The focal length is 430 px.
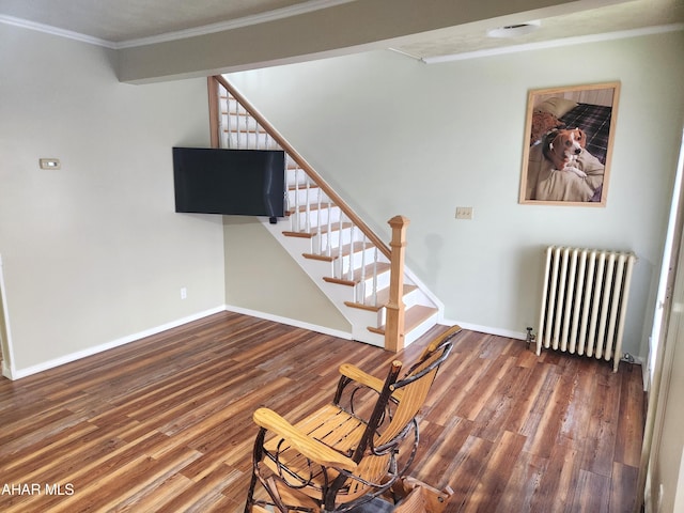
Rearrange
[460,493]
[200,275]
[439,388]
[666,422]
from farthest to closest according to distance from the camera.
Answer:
[200,275] → [439,388] → [460,493] → [666,422]

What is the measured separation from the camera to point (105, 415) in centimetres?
278

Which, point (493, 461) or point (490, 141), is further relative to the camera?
point (490, 141)

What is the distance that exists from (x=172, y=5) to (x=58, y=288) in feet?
7.45

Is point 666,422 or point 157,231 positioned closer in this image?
point 666,422

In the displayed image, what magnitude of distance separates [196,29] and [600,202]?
3.42 m

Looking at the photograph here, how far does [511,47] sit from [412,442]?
3301 millimetres

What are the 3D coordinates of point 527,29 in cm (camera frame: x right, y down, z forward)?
(136, -167, 317)

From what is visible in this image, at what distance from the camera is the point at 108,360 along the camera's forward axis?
3.59 metres

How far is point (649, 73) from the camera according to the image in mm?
3270

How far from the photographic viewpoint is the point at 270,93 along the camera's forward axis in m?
5.28

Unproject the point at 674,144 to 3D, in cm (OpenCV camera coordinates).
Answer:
(249, -84, 322)

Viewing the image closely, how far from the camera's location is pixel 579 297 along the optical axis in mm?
3508

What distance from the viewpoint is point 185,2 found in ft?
8.36

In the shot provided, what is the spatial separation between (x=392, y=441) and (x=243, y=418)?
143cm

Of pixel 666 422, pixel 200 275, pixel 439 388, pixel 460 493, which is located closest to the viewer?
pixel 666 422

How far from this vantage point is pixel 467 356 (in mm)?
3723

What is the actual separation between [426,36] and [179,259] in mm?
3138

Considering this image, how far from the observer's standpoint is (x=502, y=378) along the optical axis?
3322 mm

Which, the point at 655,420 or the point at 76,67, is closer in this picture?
the point at 655,420

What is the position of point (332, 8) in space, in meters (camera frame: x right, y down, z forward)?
(-0.05, -1.44, 2.50)

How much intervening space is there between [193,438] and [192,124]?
2.99m

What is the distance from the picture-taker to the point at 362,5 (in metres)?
2.40
